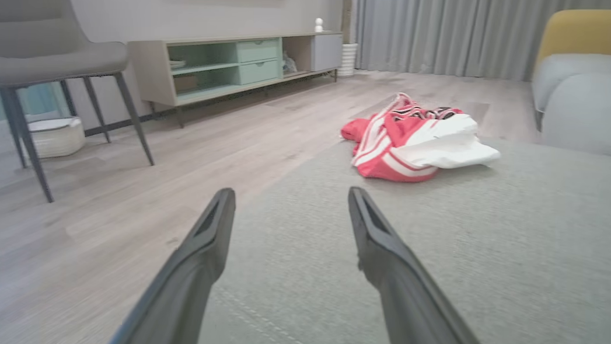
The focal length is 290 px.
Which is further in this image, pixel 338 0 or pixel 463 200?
pixel 338 0

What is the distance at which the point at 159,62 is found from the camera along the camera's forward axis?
1.570 m

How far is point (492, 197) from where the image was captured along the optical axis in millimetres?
297

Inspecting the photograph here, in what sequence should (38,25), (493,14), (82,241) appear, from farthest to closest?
(493,14) → (38,25) → (82,241)

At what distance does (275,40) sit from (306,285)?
7.510ft

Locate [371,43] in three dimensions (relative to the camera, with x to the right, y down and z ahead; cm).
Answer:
(87.9, -172.0, 384.7)

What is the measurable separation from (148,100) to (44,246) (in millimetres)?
1233

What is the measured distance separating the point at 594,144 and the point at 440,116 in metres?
0.435

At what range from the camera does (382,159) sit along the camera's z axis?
331 mm

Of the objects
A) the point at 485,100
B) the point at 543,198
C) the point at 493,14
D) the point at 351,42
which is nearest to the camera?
the point at 543,198

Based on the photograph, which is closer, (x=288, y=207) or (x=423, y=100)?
(x=288, y=207)

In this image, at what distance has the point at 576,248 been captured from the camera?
0.752ft

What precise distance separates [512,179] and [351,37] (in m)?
3.926

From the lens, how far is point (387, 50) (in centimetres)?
377.1

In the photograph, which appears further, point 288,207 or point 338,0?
point 338,0

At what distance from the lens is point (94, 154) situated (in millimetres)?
1405

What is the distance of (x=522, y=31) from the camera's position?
2968 mm

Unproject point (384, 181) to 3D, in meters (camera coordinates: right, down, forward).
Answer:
(0.093, 0.012, 0.341)

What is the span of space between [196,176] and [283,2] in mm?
2189

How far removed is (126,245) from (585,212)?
0.958 m

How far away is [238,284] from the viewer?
226 mm

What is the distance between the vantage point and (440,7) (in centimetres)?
329.0

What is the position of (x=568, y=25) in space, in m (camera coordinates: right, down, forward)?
(2.023, -1.129, 2.189)
